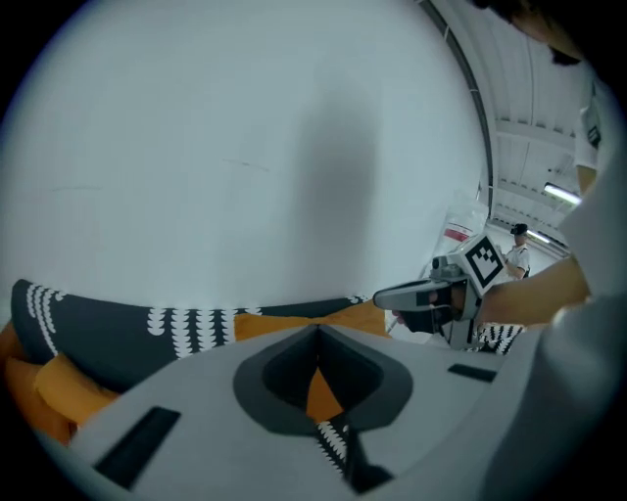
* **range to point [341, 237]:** 46.3cm.
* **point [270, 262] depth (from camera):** 38.5cm.
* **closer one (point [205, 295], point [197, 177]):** Point [197, 177].
